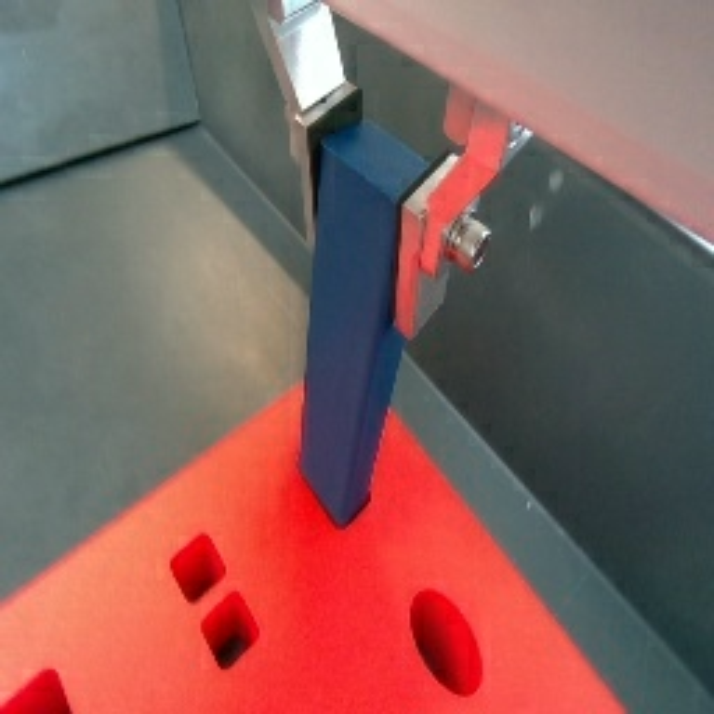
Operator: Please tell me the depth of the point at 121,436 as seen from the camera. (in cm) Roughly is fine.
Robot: 26 cm
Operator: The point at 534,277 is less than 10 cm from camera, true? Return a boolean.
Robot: False
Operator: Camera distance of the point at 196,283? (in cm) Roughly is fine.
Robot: 33 cm
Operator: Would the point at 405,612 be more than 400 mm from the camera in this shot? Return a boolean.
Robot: False
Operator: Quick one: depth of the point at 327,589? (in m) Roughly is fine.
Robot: 0.20 m
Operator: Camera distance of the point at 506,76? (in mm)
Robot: 71 mm
